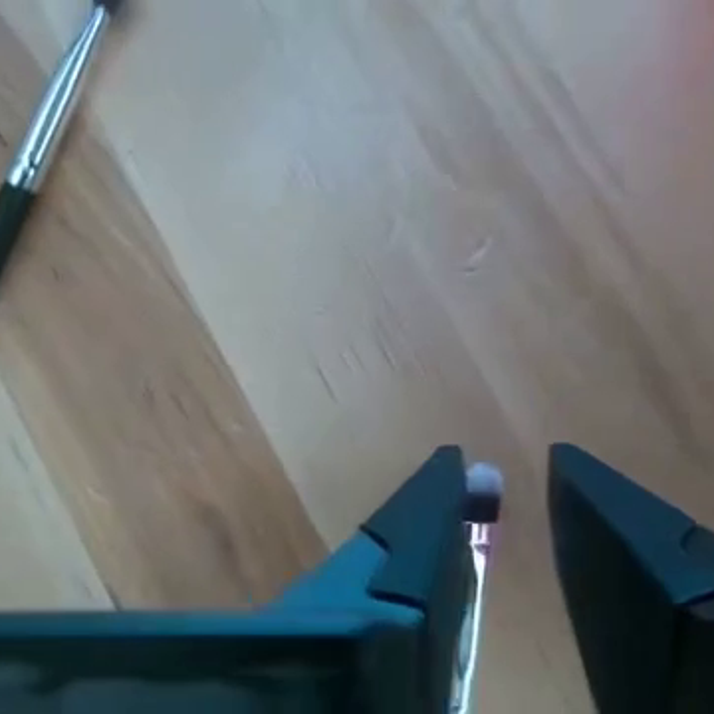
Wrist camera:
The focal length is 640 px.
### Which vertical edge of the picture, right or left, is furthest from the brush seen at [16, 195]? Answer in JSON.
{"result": "right"}

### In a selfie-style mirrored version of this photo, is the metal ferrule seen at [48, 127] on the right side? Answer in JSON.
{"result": "yes"}

